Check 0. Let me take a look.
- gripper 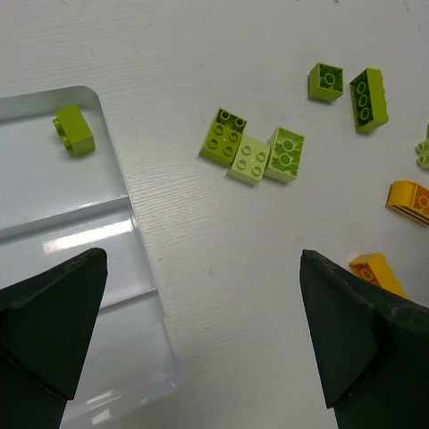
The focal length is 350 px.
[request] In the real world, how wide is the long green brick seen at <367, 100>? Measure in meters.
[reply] 0.038 metres
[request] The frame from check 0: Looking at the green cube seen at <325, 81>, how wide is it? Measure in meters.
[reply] 0.037 metres
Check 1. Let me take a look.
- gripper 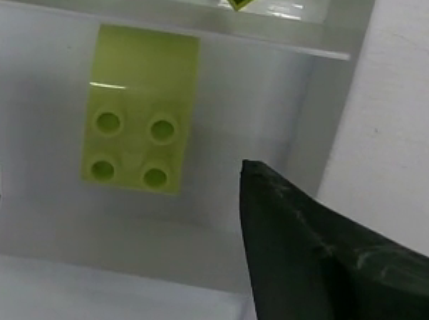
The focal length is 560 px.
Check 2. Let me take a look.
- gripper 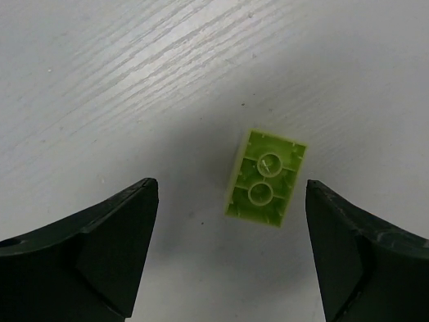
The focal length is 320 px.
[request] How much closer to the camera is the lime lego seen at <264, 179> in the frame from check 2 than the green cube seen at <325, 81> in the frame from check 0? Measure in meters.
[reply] 0.217 metres
